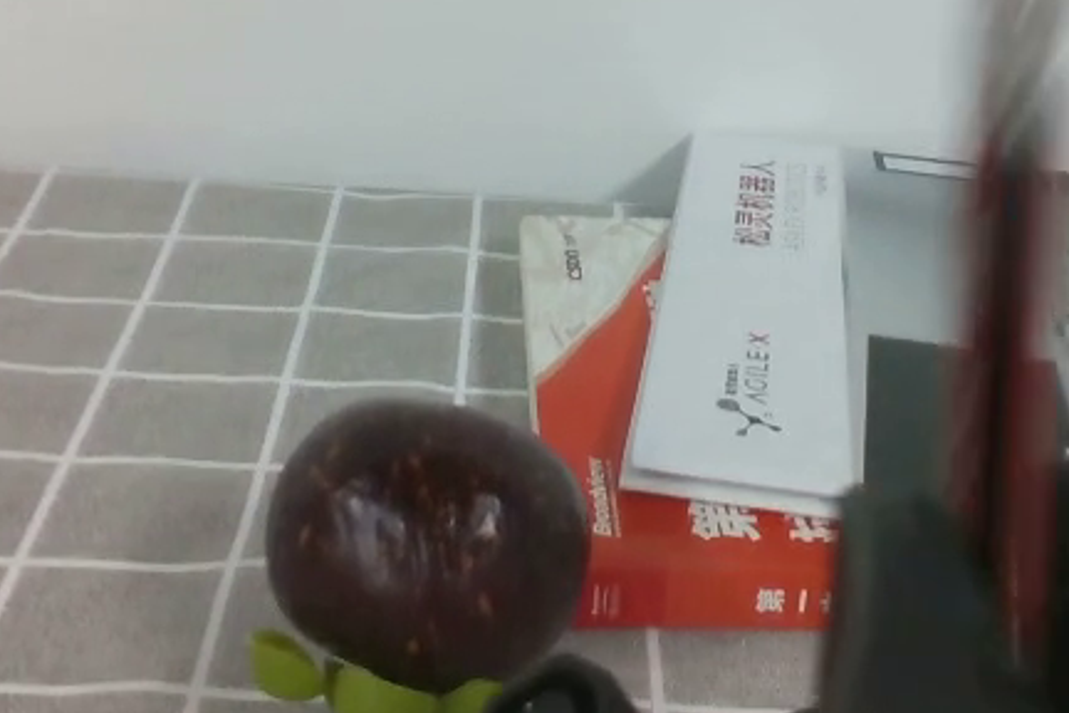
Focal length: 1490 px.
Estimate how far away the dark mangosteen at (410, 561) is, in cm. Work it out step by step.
True size ≈ 7.5 cm
Edges: (278, 694), (535, 437)
Apparent size = √((535 - 278)² + (694 - 437)²) = 363 px
Distance from the camera = focal length · true size / apparent size = 1490 · 7.5 / 363 = 30.8 cm
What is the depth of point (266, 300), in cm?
48.0
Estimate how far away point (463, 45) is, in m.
0.505
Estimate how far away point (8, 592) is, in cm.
35.3
